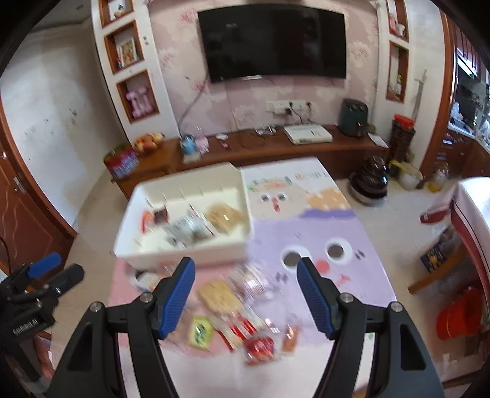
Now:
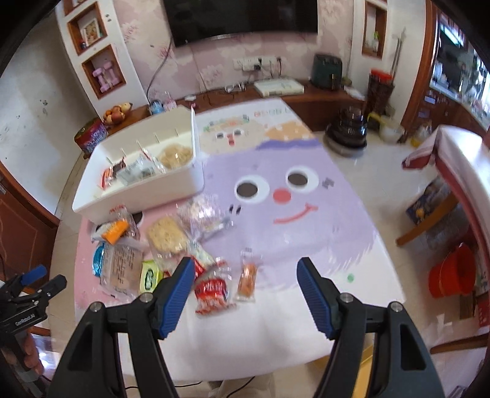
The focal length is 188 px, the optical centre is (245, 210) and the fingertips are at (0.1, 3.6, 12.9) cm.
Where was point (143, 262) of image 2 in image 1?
[194, 318]
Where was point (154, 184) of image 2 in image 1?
[210, 251]
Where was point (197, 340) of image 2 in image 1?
[242, 385]
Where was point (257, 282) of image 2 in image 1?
[299, 341]
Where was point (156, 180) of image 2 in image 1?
[214, 249]
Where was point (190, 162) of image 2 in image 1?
[249, 237]
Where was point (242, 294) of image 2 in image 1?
[285, 350]
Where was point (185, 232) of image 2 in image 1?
[238, 297]
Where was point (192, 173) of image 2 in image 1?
[248, 245]
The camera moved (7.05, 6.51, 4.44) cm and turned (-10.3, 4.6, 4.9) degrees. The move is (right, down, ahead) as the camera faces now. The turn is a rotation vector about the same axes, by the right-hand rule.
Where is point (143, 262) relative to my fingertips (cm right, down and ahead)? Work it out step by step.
Same point in image 1: (194, 318)
Lens distortion: too large to triangulate
Depth by eye ~ 28.3 cm
Right of the camera ~ -17.9 cm
Down from the camera ~ 9.1 cm
Offset = (right, down, depth) - fingertips = (-17.9, 9.1, 28.3) - (0.1, 3.6, 12.9) = (-18.0, 5.5, 15.4) cm
Between the fingers? no
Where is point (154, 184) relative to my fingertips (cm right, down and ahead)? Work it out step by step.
Same point in image 1: (210, 251)
Lens distortion: too large to triangulate
Depth by eye ~ 29.4 cm
Right of the camera ~ -15.8 cm
Down from the camera ~ -4.6 cm
Offset = (right, down, depth) - fingertips = (-15.8, -4.6, 29.4) - (0.1, 3.6, 12.9) = (-15.9, -8.2, 16.5) cm
Between the fingers? no
